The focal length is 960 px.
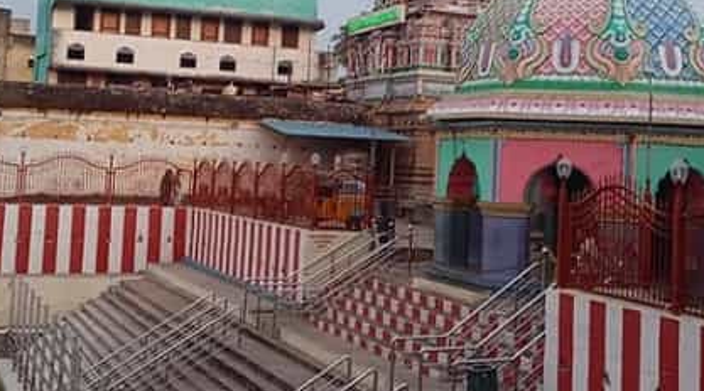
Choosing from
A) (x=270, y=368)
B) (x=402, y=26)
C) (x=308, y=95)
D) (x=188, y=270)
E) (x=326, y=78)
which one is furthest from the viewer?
(x=326, y=78)

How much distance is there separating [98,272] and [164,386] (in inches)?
296

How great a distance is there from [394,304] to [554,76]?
363cm

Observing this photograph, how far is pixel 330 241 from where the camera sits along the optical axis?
49.7ft

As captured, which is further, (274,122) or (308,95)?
(308,95)

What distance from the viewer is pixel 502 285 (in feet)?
38.0

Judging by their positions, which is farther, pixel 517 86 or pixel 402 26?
pixel 402 26

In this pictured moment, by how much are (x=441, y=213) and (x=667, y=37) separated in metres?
3.79

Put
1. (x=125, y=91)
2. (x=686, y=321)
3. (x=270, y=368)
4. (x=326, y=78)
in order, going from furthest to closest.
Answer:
(x=326, y=78) > (x=125, y=91) > (x=270, y=368) > (x=686, y=321)

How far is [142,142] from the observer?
23.8 meters

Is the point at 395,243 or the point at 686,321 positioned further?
the point at 395,243

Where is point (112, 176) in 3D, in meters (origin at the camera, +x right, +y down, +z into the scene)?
(-5.56, -0.47, 22.78)

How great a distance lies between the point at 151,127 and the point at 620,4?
14444 millimetres

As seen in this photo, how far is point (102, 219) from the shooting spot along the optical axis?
19692 mm

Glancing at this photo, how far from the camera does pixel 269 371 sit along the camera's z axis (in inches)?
451

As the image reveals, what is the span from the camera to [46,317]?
15534mm

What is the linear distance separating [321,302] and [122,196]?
9.68 metres

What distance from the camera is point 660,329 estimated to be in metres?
7.59

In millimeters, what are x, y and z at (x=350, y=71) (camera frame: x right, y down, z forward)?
(-42, -4363, 33635)

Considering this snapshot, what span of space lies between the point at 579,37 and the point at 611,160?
1.67 metres

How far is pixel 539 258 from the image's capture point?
11.0m

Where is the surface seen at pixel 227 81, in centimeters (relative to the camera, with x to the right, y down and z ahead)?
(-480, -443, 3741)

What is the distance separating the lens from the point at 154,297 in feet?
57.1
